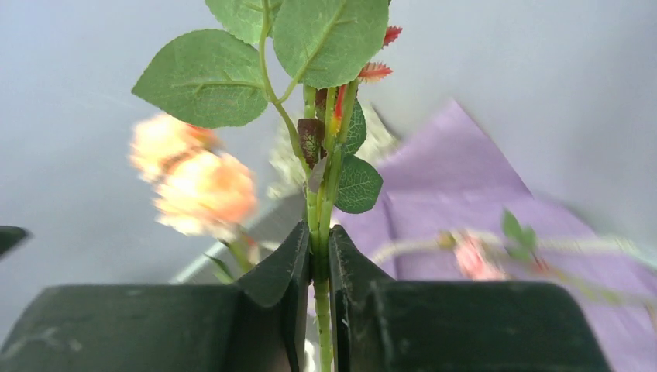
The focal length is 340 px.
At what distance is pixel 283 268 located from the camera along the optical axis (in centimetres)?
9.2

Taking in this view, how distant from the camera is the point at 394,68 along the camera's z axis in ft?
2.27

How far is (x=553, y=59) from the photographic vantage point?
0.44 meters

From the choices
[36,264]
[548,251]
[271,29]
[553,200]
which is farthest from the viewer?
[36,264]

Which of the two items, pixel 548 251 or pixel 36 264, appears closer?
pixel 548 251

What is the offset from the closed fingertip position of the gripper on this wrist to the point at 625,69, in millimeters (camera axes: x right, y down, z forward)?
(357, -160, 241)

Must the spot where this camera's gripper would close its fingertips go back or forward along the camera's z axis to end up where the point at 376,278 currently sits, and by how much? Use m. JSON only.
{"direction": "back", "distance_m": 0.064}

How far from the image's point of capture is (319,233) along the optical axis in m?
0.13

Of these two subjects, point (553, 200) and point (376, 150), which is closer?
point (553, 200)

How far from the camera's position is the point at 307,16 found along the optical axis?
97 mm

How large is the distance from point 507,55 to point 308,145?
498mm

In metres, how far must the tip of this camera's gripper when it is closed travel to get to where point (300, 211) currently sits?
0.65

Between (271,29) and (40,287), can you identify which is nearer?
(271,29)

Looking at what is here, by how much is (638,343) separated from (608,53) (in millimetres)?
373

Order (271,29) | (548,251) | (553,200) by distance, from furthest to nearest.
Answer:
1. (553,200)
2. (548,251)
3. (271,29)

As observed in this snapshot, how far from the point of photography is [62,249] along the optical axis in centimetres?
66.8

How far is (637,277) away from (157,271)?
3.070 feet

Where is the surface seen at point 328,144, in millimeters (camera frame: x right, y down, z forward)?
(2, -16, 117)

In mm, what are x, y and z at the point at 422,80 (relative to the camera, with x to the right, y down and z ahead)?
(192, -213, 652)

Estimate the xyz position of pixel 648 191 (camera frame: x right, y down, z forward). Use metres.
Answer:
(0.450, 0.002, 0.460)

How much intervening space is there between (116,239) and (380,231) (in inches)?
22.46

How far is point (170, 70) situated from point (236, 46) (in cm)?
2.2

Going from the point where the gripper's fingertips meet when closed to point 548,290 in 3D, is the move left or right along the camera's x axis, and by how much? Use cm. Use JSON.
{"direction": "right", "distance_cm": 2.6}

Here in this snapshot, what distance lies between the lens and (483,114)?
593mm

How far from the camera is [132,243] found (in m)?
0.75

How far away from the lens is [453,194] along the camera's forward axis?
67.2 cm

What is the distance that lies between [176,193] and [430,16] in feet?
1.64
